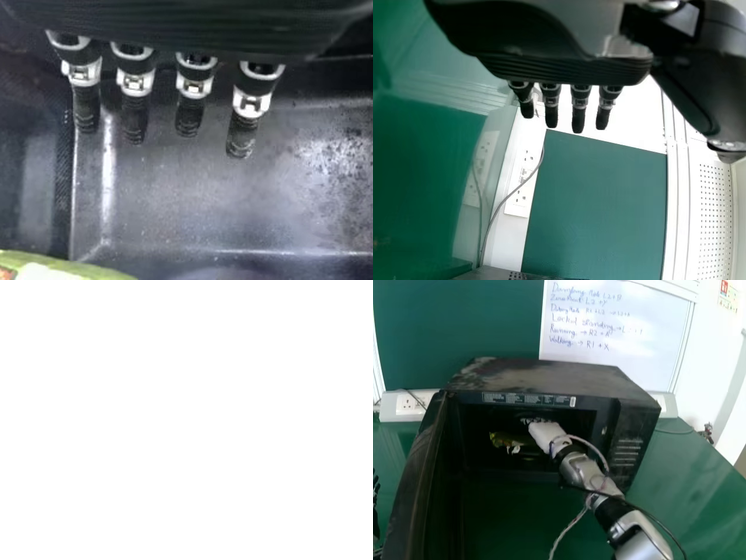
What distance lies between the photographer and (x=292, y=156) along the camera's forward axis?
1.164ft

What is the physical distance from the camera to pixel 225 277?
342 millimetres

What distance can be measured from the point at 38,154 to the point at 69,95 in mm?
65

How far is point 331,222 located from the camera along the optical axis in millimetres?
334

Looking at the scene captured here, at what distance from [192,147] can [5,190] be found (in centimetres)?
16.3

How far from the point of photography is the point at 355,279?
0.306m

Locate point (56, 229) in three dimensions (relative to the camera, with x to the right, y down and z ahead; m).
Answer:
(-0.114, 0.079, 0.371)

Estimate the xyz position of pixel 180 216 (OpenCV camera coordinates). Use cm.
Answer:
(-0.4, 6.8, 38.0)

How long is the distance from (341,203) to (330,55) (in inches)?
4.54

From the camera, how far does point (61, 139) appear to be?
38.5cm

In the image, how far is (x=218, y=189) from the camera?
1.225ft

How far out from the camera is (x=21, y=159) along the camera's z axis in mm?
342

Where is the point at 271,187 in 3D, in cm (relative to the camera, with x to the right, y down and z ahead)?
(7.1, 3.9, 35.7)

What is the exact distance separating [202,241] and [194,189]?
0.045 metres

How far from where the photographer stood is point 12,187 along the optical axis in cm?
33.0

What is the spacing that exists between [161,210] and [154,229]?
0.017m

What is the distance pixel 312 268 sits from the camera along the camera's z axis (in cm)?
32.7
